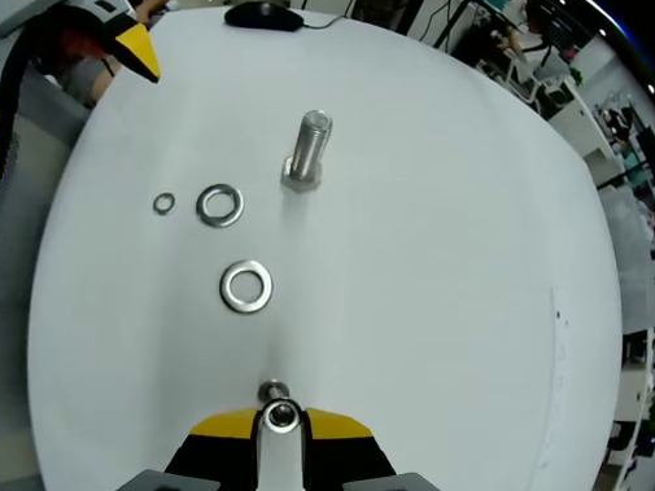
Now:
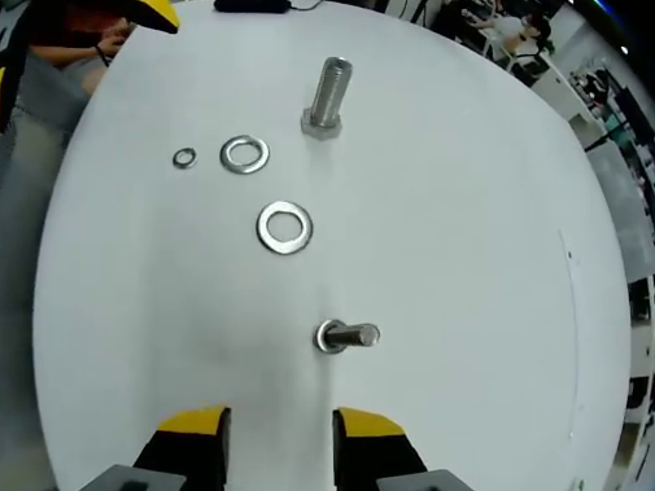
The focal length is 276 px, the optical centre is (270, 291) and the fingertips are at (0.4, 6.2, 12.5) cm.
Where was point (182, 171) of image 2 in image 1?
[161, 217]
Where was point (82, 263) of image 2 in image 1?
[70, 296]
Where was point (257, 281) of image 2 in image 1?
[216, 336]
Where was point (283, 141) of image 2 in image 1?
[260, 193]
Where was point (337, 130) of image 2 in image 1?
[317, 183]
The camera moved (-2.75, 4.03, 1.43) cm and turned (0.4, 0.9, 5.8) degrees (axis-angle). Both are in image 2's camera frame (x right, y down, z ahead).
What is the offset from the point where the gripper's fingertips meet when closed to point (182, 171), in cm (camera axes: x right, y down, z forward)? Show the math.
Same point in image 1: (161, 217)
Lens distortion: too large to triangulate
Depth ~ 17.6 cm
Right of the camera ~ -6.2 cm
Down from the camera ~ -8.6 cm
From the fingertips = (right, down, depth) - fingertips = (-6.2, -8.6, 17.6) - (0.4, 6.2, 12.5) = (-6.6, -14.8, 5.1) cm
Between the fingers? no
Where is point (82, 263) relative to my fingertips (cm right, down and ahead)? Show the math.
Same point in image 1: (70, 296)
Lens distortion: too large to triangulate
Depth ~ 15.9 cm
Right of the camera ~ -13.1 cm
Down from the camera ~ -1.9 cm
From the fingertips = (right, down, depth) - fingertips = (-13.1, -1.9, 15.9) - (0.4, 6.2, 12.5) = (-13.5, -8.1, 3.4) cm
Between the fingers? no
